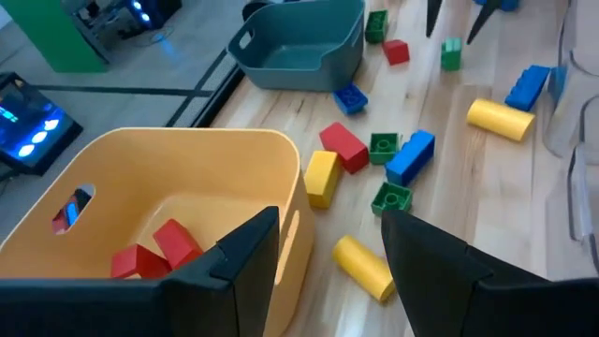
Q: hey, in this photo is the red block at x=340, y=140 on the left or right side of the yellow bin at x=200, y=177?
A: Right
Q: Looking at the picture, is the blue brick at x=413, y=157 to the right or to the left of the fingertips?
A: Right
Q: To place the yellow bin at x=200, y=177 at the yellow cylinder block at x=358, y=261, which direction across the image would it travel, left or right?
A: Right
